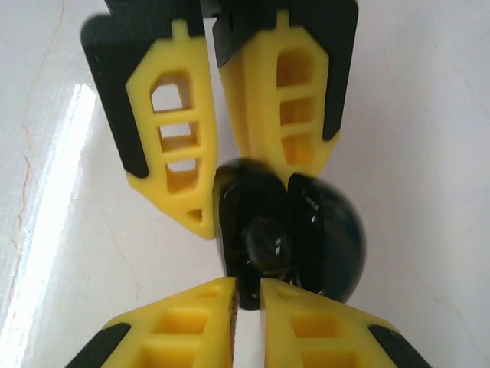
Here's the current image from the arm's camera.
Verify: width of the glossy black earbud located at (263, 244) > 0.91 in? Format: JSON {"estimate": false}
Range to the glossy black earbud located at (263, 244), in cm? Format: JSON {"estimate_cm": 7.8}
